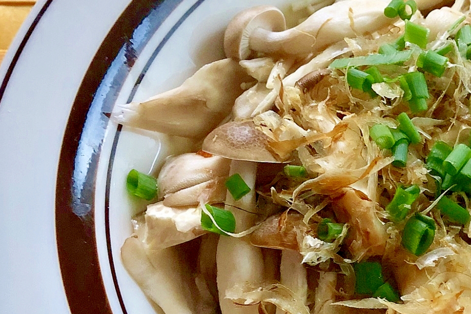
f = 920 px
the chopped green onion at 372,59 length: 2 cm.
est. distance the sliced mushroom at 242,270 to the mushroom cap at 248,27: 6 cm.
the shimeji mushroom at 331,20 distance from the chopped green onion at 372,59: 2 cm.
